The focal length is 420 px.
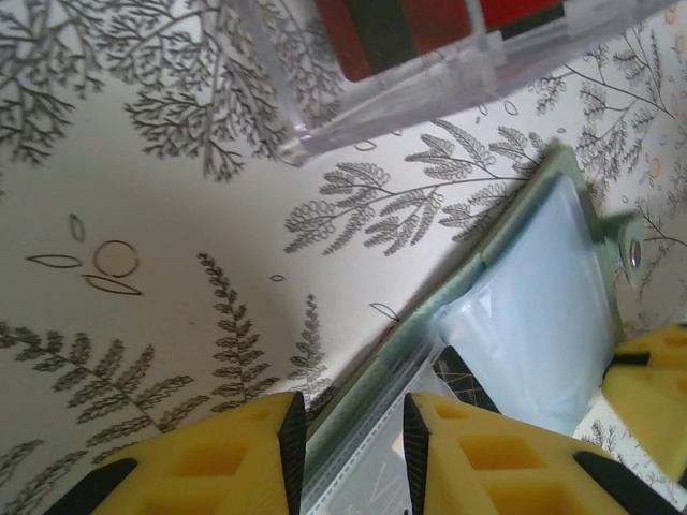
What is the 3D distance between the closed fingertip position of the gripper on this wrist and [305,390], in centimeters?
1.8

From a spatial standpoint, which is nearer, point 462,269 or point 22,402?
point 22,402

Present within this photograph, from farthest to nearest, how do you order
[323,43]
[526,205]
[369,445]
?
[526,205], [369,445], [323,43]

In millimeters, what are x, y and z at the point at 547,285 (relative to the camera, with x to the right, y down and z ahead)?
(75, 10, 156)

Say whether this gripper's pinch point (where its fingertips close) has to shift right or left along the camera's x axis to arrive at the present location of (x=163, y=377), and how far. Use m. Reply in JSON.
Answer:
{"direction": "left", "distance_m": 0.040}

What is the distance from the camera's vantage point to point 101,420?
8.2 centimetres

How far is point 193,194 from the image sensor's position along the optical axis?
0.085 m

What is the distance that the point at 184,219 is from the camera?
3.33 inches

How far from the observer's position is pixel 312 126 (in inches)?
3.75

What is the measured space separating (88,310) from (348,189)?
0.062 meters

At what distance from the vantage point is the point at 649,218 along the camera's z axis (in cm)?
19.5

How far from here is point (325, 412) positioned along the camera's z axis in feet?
0.364

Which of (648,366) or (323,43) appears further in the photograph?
(648,366)

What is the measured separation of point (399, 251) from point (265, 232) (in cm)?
4.0

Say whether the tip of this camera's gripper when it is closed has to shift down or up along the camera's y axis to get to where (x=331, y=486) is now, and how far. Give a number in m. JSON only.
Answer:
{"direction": "down", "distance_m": 0.029}

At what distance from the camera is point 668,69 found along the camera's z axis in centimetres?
18.3

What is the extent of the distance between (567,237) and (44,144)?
6.39 inches

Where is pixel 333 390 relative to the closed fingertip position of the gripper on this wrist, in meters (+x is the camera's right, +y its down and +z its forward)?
(-0.006, 0.001, 0.017)

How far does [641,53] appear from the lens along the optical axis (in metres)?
0.169

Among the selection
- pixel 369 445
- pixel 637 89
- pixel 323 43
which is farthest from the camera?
pixel 637 89

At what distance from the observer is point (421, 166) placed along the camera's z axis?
4.56 inches

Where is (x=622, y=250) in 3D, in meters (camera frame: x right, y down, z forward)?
(0.120, -0.003, 0.180)

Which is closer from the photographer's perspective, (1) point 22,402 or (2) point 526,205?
(1) point 22,402

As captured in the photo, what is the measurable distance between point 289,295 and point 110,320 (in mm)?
38

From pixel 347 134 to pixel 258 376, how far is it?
0.062 meters

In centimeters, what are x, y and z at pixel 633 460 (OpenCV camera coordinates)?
(15.9, 11.3, 23.0)

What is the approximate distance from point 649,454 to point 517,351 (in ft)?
0.233
